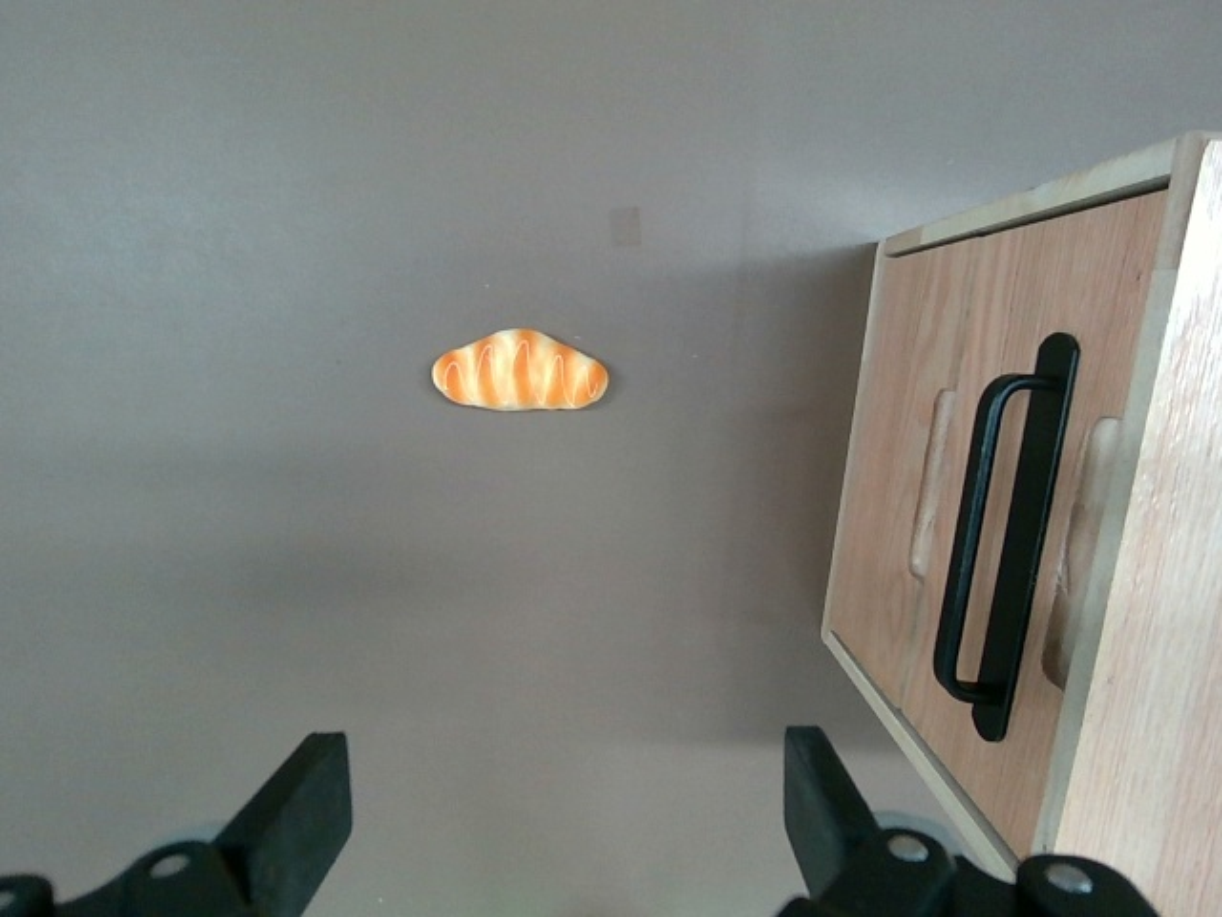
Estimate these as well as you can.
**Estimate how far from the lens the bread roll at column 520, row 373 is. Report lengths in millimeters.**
Roughly 569 mm.

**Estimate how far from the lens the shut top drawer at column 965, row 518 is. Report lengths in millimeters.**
Roughly 366 mm.

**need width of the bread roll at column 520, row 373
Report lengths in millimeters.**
Approximately 62 mm.

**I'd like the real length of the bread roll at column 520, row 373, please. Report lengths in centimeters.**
About 13.6 cm.

